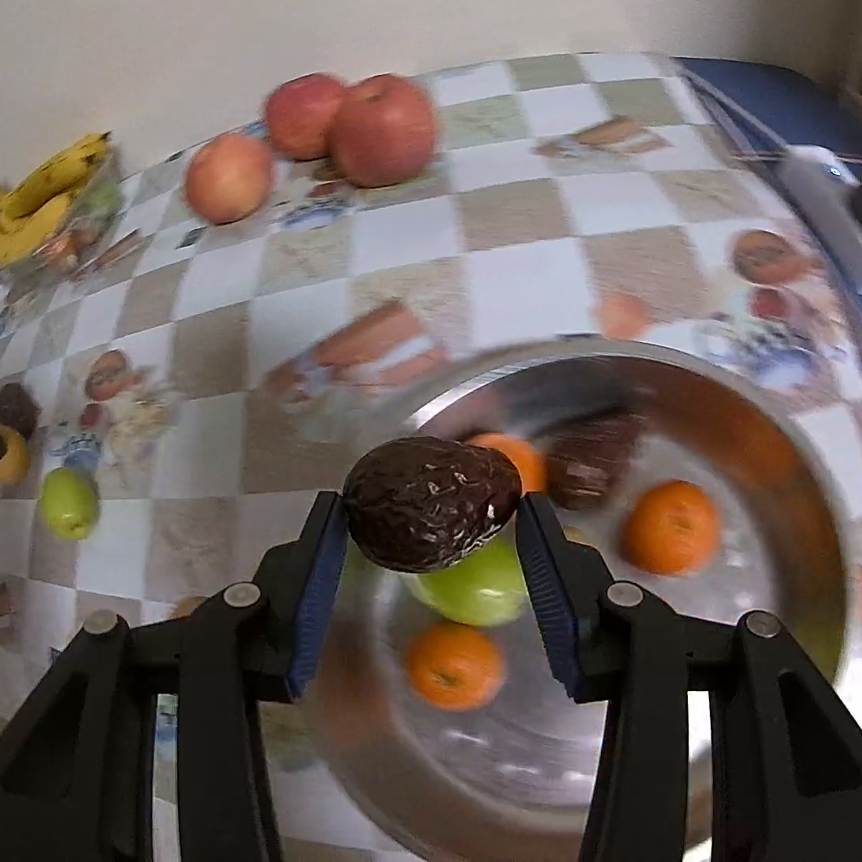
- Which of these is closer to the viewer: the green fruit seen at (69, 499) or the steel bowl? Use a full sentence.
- In the depth comparison of the green fruit seen at (69, 499) and the steel bowl, the closer one is the steel bowl.
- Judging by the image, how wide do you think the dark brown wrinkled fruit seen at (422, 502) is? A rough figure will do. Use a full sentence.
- The estimated width of the dark brown wrinkled fruit seen at (422, 502) is 45 millimetres.
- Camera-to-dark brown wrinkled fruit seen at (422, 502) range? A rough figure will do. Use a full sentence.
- The distance from the camera to the dark brown wrinkled fruit seen at (422, 502) comes out to 111 millimetres.
